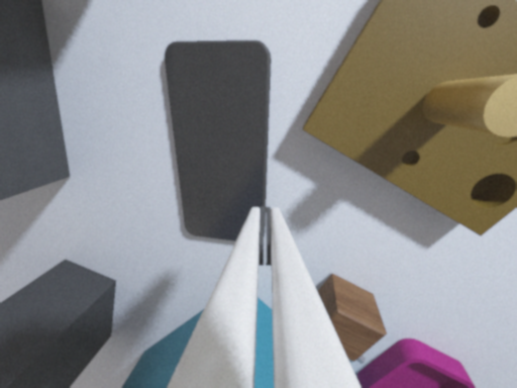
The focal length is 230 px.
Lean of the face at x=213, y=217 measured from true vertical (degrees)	90
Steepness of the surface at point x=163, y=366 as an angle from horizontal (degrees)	90
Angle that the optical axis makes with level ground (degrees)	65
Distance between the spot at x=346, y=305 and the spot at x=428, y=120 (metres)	0.14
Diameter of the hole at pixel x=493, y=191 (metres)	0.02
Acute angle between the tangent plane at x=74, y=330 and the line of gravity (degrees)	0
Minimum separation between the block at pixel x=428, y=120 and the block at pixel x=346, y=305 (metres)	0.09
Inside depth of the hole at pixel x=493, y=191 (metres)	0.02
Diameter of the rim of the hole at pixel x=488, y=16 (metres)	0.01
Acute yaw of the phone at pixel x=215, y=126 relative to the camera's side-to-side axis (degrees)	89
